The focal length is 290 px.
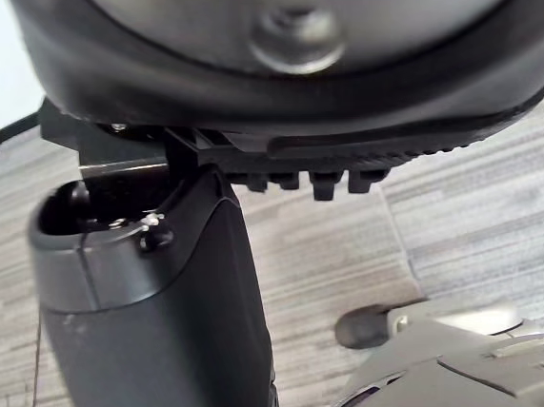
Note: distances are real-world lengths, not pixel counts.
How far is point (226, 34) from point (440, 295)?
58.9 centimetres

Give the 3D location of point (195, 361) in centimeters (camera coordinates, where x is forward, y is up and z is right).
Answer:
(5.8, -3.2, -1.5)

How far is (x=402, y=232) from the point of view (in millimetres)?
544

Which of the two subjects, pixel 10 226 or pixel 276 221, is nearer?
pixel 276 221

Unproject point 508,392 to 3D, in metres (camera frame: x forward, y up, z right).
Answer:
(0.120, -0.081, 0.102)

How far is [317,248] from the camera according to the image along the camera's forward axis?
1.903 feet

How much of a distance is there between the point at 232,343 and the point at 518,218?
618mm

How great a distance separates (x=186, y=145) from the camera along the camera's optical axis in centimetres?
6.7

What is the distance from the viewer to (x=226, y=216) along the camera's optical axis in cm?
6.9

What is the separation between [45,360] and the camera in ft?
2.331

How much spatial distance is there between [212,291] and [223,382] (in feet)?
0.066

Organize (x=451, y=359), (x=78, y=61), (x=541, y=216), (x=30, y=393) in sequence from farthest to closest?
(x=30, y=393) > (x=541, y=216) > (x=451, y=359) > (x=78, y=61)

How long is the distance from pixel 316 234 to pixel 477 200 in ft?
0.980

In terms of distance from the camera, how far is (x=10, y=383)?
0.729 metres

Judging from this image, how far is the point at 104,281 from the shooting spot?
0.164 feet

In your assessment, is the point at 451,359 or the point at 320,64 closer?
the point at 320,64

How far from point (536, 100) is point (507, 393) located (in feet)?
0.422

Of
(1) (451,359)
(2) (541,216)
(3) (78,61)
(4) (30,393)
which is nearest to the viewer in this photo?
(3) (78,61)

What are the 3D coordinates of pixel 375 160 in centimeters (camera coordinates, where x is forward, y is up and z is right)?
(7.6, 1.1, 2.8)

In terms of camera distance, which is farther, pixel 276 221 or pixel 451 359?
pixel 276 221

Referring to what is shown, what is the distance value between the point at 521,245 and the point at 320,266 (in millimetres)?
348

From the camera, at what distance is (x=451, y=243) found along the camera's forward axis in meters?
0.519

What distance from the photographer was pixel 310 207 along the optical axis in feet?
1.966
